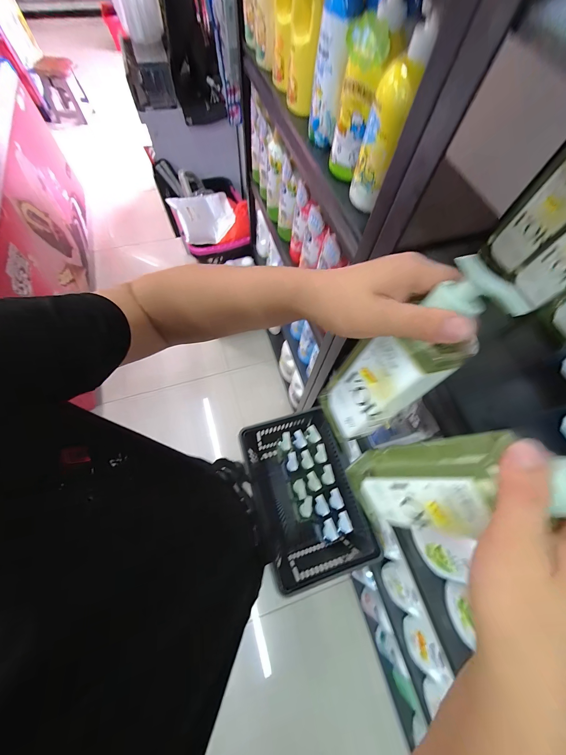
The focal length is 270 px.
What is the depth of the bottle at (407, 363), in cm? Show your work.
Opposite edges: (329, 422), (507, 281)
Actual span: about 21.7 cm
Apparent span = sqrt((507 - 329)^2 + (422 - 281)^2) = 227 px
Depth = focal length * actual span / apparent span = 270 * 21.7 / 227 = 25.8 cm
